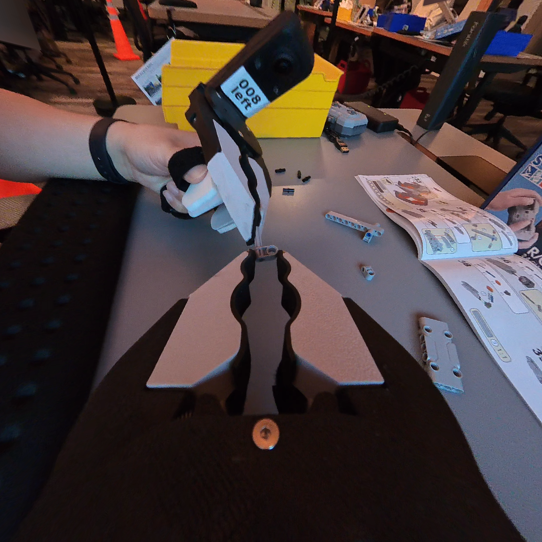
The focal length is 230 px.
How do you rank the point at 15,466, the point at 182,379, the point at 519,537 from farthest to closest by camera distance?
1. the point at 15,466
2. the point at 182,379
3. the point at 519,537

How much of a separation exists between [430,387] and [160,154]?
250 mm

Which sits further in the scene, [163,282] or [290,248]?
[290,248]

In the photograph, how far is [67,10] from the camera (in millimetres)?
3717

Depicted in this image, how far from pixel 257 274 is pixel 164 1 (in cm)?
173.9

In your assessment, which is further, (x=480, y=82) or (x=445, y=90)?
(x=480, y=82)

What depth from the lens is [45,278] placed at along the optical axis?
0.186m

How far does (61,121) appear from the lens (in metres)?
0.239

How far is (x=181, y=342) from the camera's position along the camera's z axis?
7.6 cm

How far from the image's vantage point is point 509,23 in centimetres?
154.5

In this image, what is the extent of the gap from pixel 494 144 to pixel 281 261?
324.9 cm

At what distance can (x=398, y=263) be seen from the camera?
0.256 meters

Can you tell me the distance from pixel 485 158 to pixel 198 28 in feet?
4.804

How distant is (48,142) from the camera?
9.49 inches

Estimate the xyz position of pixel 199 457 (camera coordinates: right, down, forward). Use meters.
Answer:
(-0.014, 0.038, 0.046)

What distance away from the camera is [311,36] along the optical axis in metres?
3.840

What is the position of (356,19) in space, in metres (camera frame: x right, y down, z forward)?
(0.946, -2.795, 2.607)

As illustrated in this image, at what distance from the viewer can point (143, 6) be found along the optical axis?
2081 millimetres

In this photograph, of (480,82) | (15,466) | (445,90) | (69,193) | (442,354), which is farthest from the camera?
(480,82)

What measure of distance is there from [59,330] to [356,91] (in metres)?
4.160

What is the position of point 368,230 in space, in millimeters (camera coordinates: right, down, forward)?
(112, -45, 266)

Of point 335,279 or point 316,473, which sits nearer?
point 316,473

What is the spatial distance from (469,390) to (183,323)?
215mm
